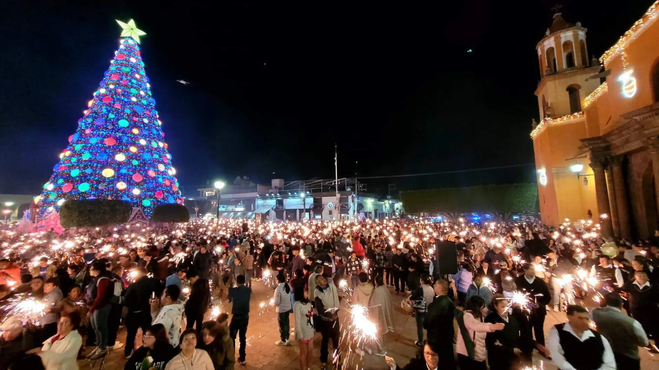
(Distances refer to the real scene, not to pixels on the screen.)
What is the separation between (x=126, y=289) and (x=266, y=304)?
3851 millimetres

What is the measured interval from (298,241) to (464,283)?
345 inches

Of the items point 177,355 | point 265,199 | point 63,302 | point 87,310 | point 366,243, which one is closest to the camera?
point 177,355

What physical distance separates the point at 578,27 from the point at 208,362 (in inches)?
1166

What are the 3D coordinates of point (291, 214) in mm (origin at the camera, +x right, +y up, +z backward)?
(-6745, -5219, -48031)

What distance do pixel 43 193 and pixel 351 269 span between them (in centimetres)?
2411

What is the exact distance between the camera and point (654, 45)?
10.6 m

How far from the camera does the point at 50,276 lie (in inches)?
249

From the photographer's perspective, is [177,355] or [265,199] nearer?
[177,355]

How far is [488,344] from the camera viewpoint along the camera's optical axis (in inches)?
156

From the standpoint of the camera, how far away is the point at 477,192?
115 feet

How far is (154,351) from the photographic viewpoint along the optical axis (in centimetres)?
316

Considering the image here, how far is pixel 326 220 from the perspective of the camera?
129ft

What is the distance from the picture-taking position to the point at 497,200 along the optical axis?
34.1 meters

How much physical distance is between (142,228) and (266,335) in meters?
21.4

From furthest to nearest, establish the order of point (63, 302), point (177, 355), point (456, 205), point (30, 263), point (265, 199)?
point (265, 199), point (456, 205), point (30, 263), point (63, 302), point (177, 355)

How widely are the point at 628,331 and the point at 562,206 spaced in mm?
19543

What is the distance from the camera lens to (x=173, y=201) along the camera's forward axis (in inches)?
979

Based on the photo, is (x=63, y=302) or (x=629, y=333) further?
(x=63, y=302)

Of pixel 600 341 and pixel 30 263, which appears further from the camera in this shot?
pixel 30 263

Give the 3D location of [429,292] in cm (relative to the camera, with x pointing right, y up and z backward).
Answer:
(197, -213, -538)

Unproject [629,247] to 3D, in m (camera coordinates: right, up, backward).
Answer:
(11.08, -2.32, -10.07)

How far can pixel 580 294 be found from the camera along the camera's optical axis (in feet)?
27.0
